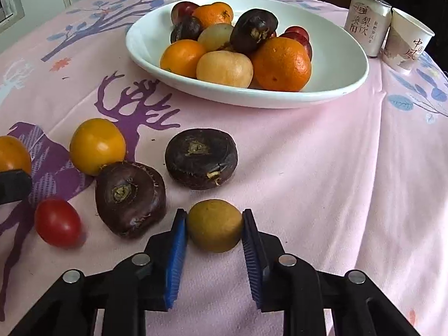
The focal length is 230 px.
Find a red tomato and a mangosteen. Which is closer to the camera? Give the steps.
Red tomato: at (56, 217), depth ≈ 10.2 cm
Mangosteen: at (201, 157), depth ≈ 13.0 cm
Compare the depths: 10.2 < 13.0
Answer: red tomato
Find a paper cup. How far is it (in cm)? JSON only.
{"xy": [400, 43], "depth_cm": 21.5}
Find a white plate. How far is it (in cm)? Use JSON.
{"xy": [341, 67], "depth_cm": 20.5}
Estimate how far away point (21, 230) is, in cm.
11.7
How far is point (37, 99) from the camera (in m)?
0.198
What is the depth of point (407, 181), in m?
0.137
